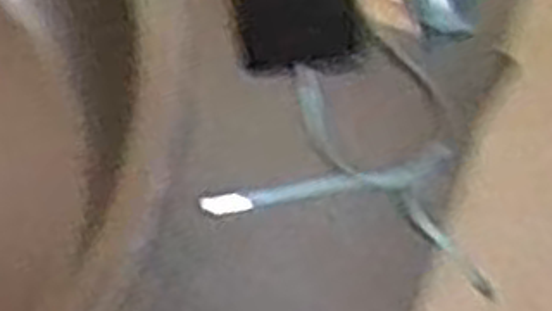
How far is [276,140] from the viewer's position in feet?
2.370

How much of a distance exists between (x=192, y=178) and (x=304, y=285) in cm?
9.1

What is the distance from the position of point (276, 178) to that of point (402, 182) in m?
0.074

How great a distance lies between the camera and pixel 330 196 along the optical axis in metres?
0.688

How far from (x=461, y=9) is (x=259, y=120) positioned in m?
0.141

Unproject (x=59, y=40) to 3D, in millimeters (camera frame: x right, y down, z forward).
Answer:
(-128, -68, 703)

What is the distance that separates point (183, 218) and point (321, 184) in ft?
0.287

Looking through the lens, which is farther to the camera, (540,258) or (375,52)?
(540,258)

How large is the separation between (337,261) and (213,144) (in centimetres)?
10.1

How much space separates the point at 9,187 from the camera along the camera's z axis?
741mm

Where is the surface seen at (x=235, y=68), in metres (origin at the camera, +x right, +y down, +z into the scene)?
(-0.025, -0.053, 0.735)

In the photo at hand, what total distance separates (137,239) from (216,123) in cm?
8.7

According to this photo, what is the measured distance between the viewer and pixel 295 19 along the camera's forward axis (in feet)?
2.445

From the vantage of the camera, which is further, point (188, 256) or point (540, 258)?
point (540, 258)

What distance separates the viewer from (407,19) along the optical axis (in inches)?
29.63

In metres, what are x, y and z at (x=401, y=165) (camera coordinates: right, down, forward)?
(0.073, 0.005, 0.714)

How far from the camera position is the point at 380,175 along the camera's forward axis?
0.711 meters

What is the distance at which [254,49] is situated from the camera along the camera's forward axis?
2.430 ft

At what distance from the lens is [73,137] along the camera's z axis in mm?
725

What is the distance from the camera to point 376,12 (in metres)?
0.758

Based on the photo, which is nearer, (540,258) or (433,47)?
(433,47)
